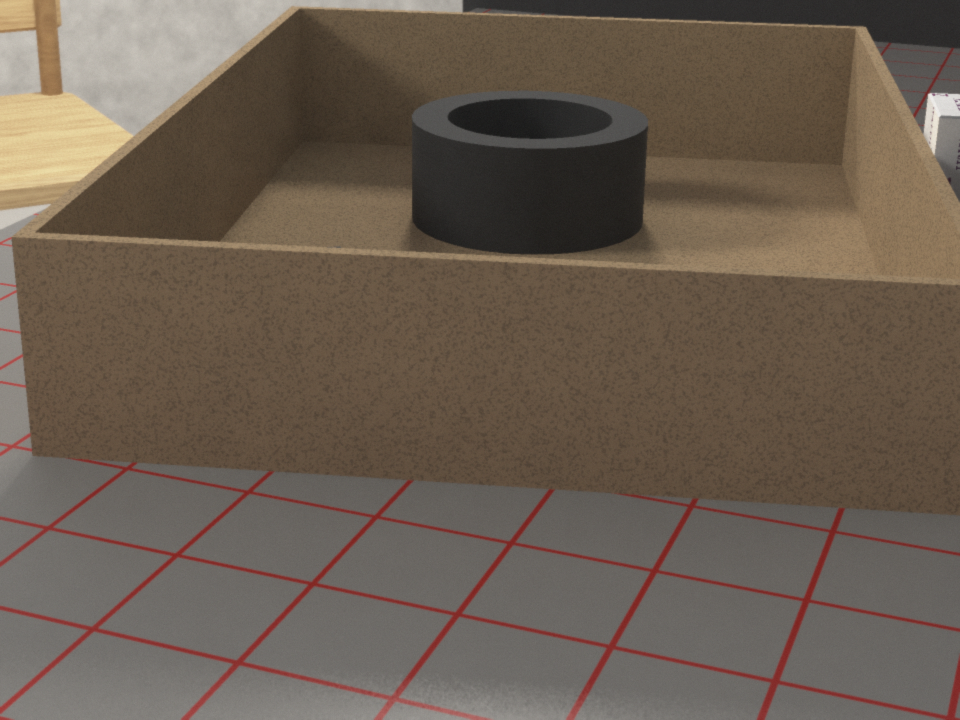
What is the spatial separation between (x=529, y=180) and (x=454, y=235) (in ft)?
0.148

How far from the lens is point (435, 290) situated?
0.504m

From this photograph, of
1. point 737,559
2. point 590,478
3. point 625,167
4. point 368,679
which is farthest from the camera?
point 625,167

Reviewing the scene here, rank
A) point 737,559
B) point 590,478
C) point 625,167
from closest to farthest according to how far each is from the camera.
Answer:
point 737,559, point 590,478, point 625,167

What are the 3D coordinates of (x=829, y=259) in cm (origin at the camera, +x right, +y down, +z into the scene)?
(15.4, -4.4, 73.0)

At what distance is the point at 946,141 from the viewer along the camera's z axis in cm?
61.6

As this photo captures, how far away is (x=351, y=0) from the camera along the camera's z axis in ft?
12.505

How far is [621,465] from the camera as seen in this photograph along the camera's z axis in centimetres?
51.9

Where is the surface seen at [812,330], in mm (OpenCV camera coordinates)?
(99, -9, 495)

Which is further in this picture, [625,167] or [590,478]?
[625,167]

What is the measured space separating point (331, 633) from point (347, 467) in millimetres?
95

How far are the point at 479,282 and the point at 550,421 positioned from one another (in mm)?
50

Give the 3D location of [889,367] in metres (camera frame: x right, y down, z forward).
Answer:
(0.123, 0.002, 0.497)

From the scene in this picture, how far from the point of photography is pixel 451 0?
3.940 m

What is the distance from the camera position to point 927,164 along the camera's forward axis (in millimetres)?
607

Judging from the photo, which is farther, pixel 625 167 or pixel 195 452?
pixel 625 167

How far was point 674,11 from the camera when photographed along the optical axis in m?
1.240

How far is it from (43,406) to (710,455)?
21.3 cm

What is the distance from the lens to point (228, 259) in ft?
1.665

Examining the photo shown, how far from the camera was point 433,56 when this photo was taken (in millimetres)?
877

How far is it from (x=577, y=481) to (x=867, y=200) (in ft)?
0.993

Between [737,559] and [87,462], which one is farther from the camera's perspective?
[87,462]

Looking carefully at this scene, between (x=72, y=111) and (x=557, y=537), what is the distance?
1.752 meters
